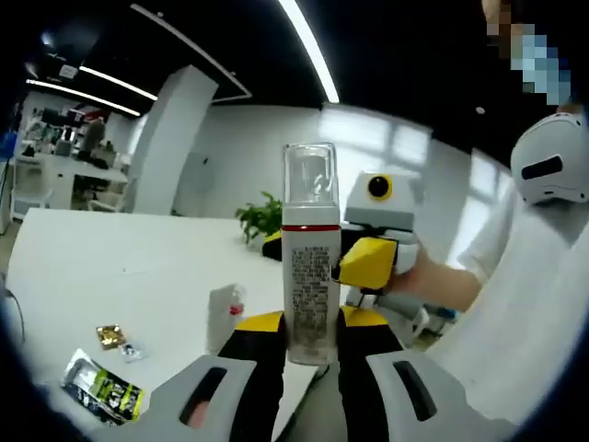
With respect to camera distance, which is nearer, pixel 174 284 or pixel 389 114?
pixel 174 284

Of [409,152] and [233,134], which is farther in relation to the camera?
[233,134]

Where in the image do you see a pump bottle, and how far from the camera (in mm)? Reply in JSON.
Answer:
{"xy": [310, 258], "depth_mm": 89}

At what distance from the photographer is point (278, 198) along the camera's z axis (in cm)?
280.0

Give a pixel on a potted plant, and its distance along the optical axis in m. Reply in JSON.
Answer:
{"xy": [262, 220], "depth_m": 1.090}

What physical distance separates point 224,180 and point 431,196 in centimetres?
318.7

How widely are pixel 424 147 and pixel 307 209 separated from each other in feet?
9.443

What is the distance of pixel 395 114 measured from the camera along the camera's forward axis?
7.513 feet

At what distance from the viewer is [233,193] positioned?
304.0cm

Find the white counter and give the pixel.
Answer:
(120, 267)

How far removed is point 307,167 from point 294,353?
10.0cm

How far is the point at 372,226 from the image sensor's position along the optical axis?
0.193 metres

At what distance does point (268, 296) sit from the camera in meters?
0.673

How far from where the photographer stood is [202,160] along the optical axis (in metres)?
3.280

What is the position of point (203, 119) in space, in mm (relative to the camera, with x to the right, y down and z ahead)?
(-2008, -2131, 3401)

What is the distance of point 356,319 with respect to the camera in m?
0.084

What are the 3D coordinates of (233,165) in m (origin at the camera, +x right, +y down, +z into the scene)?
(-1.091, -0.911, 3.064)

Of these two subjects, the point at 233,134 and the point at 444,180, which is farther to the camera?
the point at 233,134

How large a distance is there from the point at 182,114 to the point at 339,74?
233.1cm

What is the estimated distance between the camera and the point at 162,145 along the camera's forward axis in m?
2.204

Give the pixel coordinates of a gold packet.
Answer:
(109, 336)
